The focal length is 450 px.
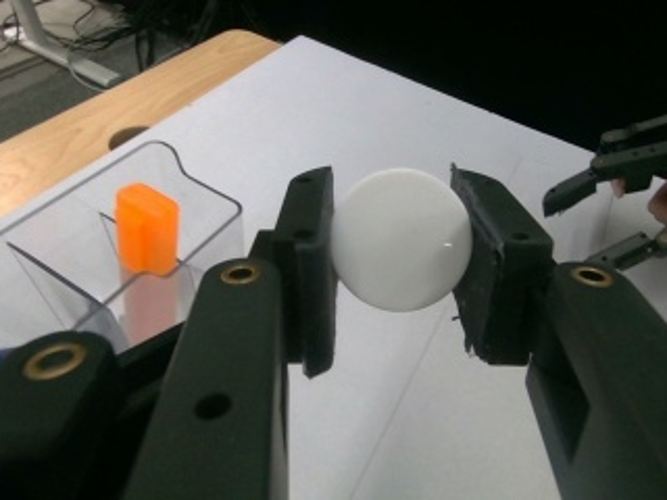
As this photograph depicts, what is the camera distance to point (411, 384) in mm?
276

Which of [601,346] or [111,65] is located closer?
[601,346]

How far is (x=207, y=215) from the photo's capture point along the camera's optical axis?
0.833 ft

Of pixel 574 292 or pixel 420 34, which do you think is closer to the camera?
pixel 574 292

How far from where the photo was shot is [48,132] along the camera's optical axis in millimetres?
426

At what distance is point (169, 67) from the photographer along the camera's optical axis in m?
0.522

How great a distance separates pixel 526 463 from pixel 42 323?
0.270 m

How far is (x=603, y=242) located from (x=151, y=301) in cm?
35.7

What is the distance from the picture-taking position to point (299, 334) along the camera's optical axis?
85mm

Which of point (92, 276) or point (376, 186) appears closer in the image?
point (376, 186)

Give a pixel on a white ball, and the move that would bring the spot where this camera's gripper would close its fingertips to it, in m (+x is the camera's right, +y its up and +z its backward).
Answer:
(399, 238), offset (0.002, -0.002, 0.016)

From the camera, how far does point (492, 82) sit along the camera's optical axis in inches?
43.38

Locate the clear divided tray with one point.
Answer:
[201,192]

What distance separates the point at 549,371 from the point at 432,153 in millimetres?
378

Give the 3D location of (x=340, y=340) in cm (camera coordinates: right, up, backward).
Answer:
(0.5, -5.8, -29.1)

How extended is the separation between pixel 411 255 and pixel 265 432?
0.052 metres

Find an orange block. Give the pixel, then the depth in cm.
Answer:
(144,228), 19.2 cm

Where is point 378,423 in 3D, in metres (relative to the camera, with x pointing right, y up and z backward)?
(0.026, -0.100, -0.258)

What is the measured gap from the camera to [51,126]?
1.417 feet

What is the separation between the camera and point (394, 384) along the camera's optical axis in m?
0.275
